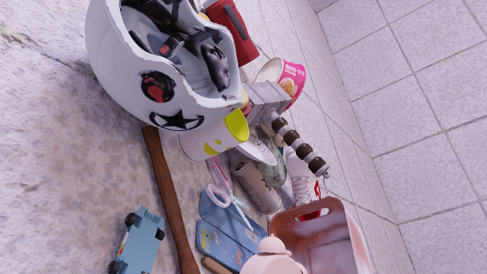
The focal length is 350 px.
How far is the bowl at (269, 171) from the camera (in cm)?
90.1
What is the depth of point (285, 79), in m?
0.980
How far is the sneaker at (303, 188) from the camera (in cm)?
91.8
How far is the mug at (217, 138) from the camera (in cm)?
65.0
